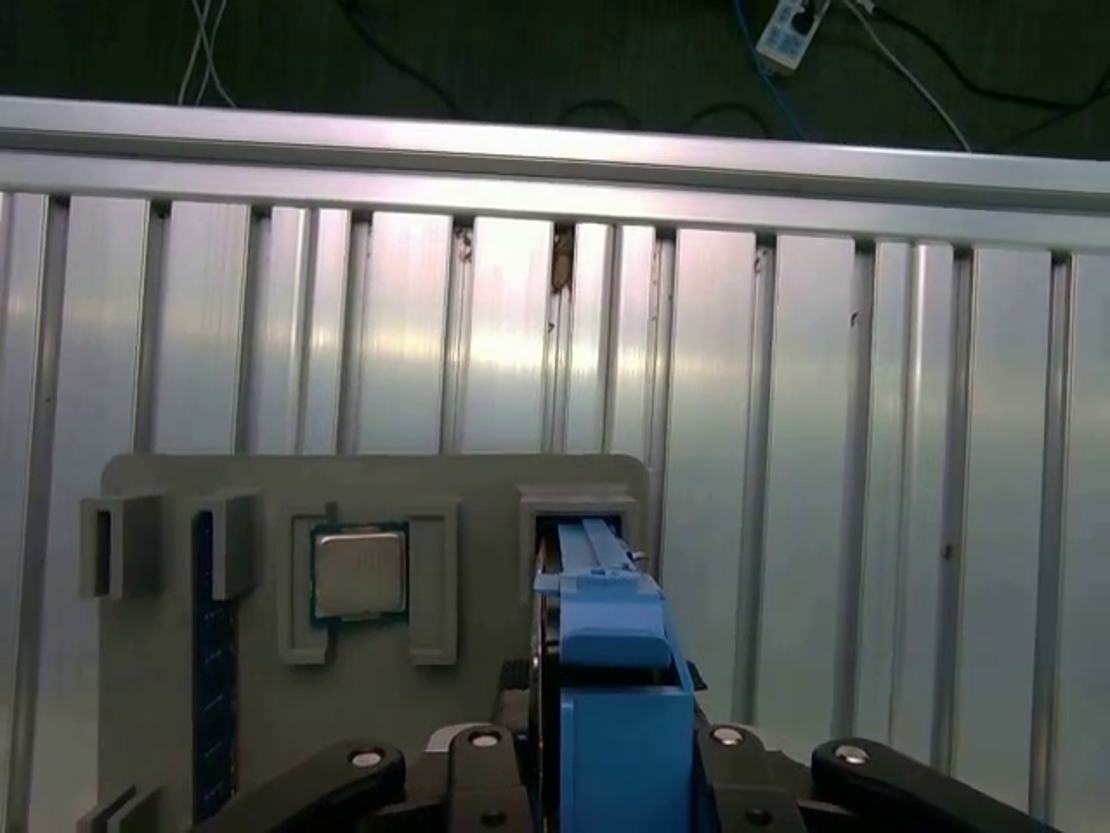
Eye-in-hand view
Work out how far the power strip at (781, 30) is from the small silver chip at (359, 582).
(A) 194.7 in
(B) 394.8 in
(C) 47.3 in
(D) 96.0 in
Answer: C
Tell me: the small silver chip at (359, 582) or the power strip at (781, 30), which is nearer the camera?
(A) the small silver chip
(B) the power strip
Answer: A
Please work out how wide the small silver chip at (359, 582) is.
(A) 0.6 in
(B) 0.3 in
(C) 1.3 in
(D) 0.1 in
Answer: C
